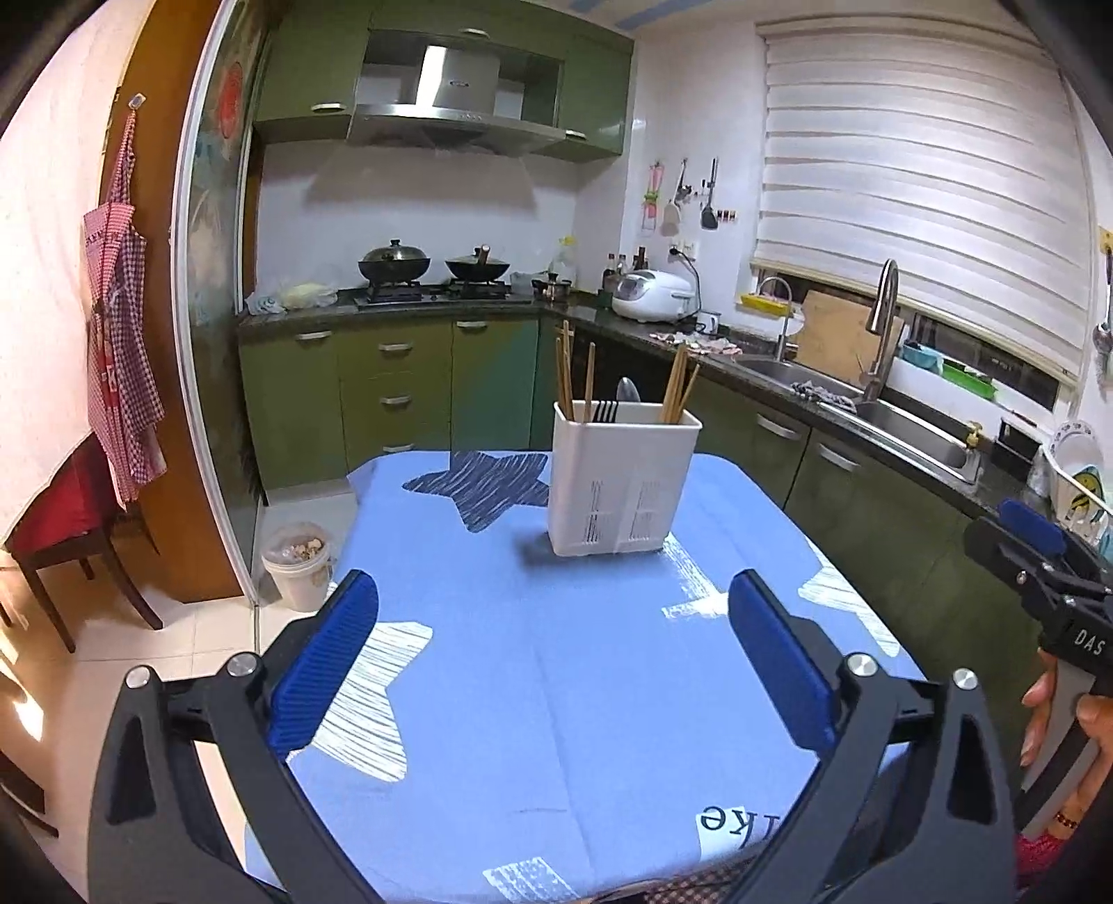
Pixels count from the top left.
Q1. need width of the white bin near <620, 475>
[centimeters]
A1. 14.0 cm.

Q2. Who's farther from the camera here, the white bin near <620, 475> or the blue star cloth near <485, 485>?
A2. The blue star cloth.

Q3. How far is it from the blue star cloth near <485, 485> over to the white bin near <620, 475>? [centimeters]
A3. 22.5 cm.

